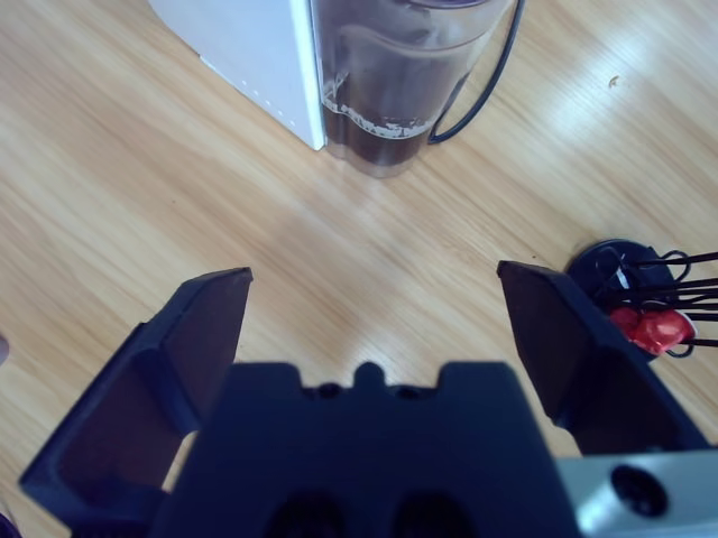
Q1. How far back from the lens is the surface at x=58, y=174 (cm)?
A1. around 25.7 cm

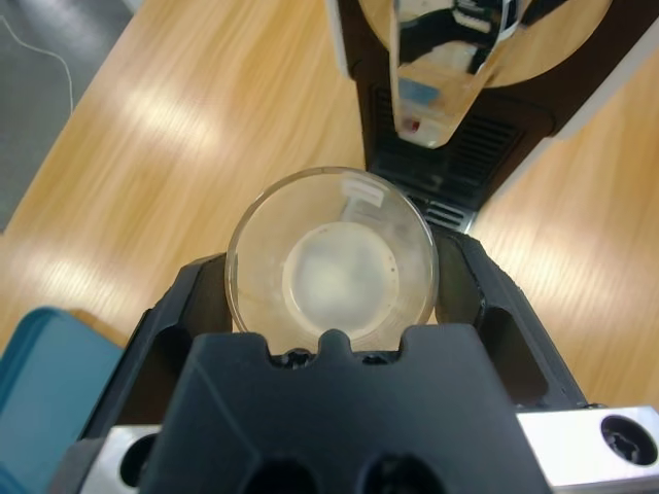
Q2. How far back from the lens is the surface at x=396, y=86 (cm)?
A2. around 8.5 cm

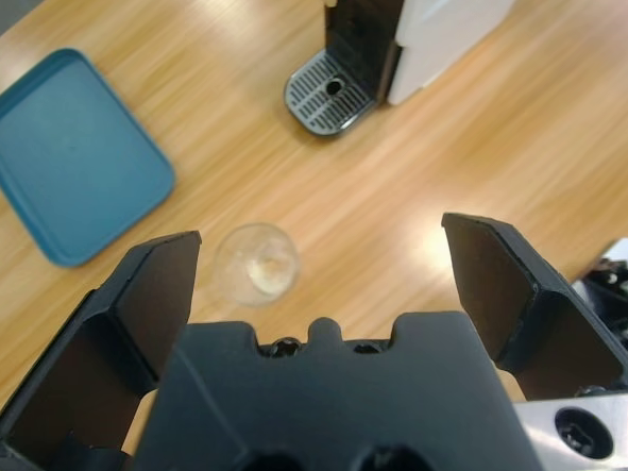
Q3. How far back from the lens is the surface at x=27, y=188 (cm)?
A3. around 37.6 cm

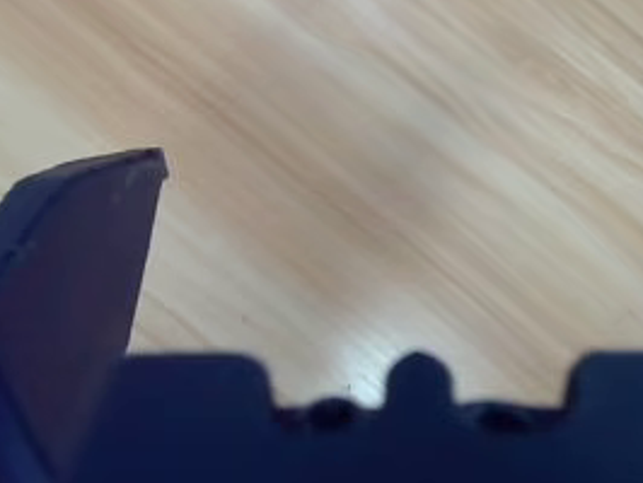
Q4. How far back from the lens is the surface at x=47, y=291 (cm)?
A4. around 9.3 cm

